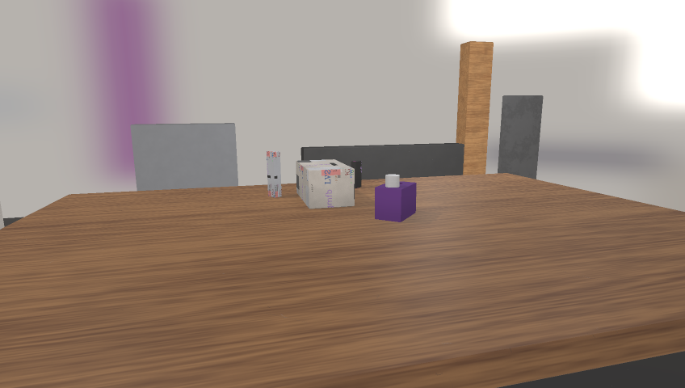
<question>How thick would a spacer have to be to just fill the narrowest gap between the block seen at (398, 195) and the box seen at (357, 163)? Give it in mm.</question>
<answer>213</answer>
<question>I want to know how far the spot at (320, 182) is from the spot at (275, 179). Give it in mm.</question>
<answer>134</answer>
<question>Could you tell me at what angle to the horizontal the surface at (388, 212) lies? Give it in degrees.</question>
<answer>90</answer>
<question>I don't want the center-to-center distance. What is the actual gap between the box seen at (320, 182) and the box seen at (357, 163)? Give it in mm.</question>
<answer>49</answer>
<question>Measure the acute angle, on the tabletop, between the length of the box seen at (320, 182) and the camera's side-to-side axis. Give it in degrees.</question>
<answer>76</answer>
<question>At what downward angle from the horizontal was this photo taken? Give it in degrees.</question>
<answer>11</answer>
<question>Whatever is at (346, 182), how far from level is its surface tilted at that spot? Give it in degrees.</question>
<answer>90</answer>
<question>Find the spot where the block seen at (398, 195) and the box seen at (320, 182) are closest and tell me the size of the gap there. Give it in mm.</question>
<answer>70</answer>
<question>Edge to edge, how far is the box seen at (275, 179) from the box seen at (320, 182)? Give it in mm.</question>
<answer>35</answer>
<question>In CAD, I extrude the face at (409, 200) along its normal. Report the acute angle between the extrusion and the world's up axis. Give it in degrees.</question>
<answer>90</answer>
